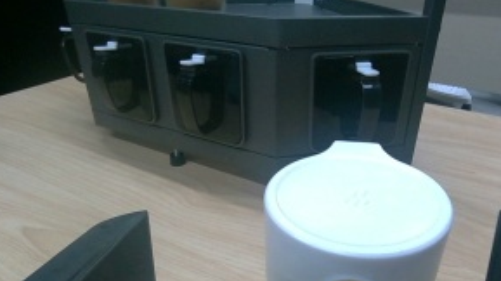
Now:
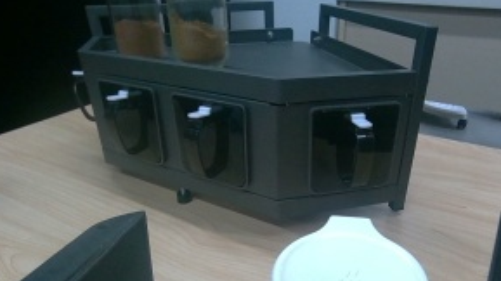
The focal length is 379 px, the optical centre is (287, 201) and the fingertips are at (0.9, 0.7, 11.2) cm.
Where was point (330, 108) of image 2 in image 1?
[333, 54]
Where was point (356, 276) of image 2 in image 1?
[364, 196]
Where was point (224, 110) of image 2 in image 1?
[219, 59]
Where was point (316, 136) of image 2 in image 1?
[318, 85]
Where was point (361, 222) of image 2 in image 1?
[369, 147]
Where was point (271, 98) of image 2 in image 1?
[269, 41]
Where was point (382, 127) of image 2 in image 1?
[389, 78]
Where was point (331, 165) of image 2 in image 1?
[334, 120]
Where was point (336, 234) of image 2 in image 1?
[341, 156]
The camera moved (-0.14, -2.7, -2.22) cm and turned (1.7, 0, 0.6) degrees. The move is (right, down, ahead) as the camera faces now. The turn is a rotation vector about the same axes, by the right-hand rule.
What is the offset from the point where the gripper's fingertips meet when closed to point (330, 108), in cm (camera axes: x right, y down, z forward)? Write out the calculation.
In image 1: (333, 54)
Lens distortion: small
Corrected for the turn = (333, 54) rotated by (-1.7, 0, -0.6) degrees = (331, 66)
Disparity in y = 66 - 108 = -42 px
Pixels from centre = 66 - 201 = -135 px
Depth = (focal length × move down - pixels from centre × move ahead) / disparity = (379 × (-2.7) - (-135) × (-2.22)) / (-42) = (-1023.3 - 299.7) / (-42) = -1323 / (-42) = 31.5 cm
Right of the camera = (x - centre x) × depth / focal length = (330 - 287) × 31.5 / 379 = 3.6 cm
Down from the camera = (y - centre y) × depth / focal length = (108 - 201) × 31.5 / 379 = -7.7 cm
From the fingertips = (right, down, depth) - fingertips = (3.6, -7.7, 31.5) - (0.9, 0.7, 11.2) = (2.7, -8.4, 20.3) cm
Between the fingers? no
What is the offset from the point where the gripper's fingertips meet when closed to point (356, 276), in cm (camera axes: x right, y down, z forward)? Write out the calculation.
In image 1: (364, 196)
Lens distortion: small
Corrected for the turn = (364, 196) rotated by (-1.7, 0, -0.6) degrees = (364, 206)
Disparity in y = 206 - 276 = -70 px
Pixels from centre = 206 - 201 = 5 px
Depth = (focal length × move down - pixels from centre × move ahead) / disparity = (379 × (-2.7) - 5 × (-2.22)) / (-70) = (-1023.3 - (-11.1)) / (-70) = -1012.2 / (-70) = 14.5 cm
Right of the camera = (x - centre x) × depth / focal length = (356 - 287) × 14.5 / 379 = 2.6 cm
Down from the camera = (y - centre y) × depth / focal length = (276 - 201) × 14.5 / 379 = 2.9 cm
From the fingertips = (right, down, depth) - fingertips = (2.6, 2.9, 14.5) - (0.9, 0.7, 11.2) = (1.7, 2.2, 3.3) cm
Between the fingers? no
